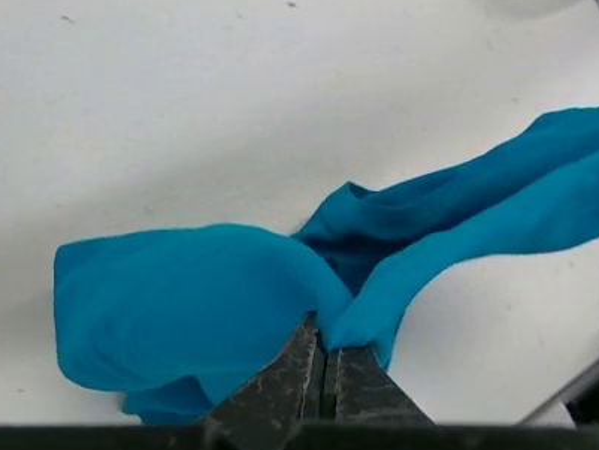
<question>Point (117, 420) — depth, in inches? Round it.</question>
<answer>Looks like 19 in.</answer>
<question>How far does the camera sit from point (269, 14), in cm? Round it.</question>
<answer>The depth is 59 cm.</answer>
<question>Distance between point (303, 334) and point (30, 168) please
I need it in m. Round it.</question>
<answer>Close to 0.44 m.</answer>
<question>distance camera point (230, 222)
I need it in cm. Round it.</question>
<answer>About 54 cm.</answer>
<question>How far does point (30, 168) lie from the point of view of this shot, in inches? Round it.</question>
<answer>About 20 in.</answer>
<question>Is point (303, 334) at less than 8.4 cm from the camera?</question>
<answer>Nope.</answer>
